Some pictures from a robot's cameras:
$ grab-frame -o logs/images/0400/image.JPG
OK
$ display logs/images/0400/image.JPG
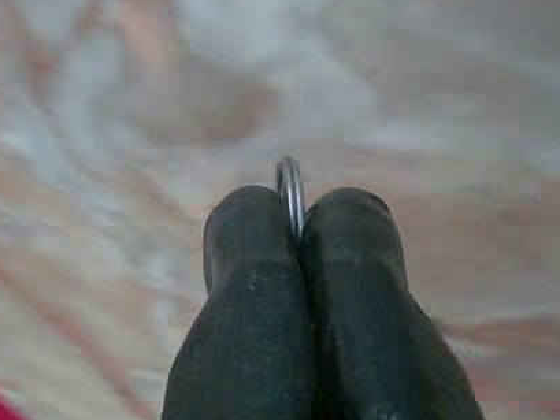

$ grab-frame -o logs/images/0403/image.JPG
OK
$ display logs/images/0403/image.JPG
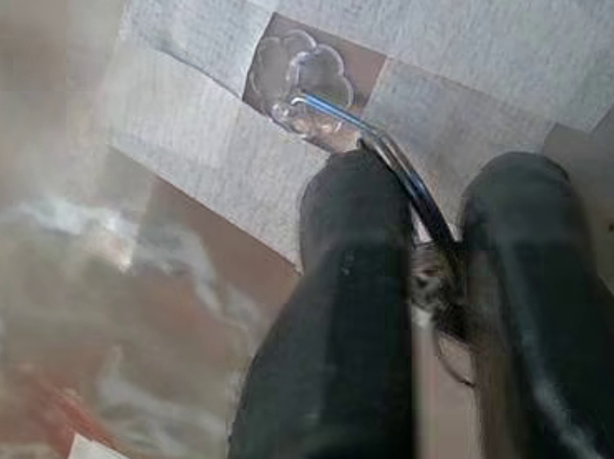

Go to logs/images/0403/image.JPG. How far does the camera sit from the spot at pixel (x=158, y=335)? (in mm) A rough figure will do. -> roughly 203mm
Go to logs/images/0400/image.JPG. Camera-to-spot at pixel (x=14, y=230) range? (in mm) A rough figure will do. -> roughly 292mm
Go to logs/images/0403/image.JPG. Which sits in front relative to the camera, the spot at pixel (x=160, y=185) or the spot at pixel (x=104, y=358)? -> the spot at pixel (x=160, y=185)
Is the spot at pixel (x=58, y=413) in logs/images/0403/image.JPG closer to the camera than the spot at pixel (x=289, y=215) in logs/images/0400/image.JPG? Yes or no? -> no
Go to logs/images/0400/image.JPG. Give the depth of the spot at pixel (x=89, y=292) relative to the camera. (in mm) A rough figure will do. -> roughly 311mm
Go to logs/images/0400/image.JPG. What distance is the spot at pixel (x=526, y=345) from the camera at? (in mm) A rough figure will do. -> roughly 252mm
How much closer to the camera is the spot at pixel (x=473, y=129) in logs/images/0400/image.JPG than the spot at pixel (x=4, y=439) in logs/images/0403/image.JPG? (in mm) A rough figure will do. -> 96mm
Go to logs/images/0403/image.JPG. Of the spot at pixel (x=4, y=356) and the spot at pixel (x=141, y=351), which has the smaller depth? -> the spot at pixel (x=141, y=351)
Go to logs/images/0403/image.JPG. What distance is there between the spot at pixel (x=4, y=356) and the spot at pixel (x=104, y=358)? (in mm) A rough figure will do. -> roughly 51mm
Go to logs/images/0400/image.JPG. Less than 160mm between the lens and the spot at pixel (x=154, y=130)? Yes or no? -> no
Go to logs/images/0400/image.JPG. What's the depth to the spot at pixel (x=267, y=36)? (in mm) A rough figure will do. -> roughly 185mm
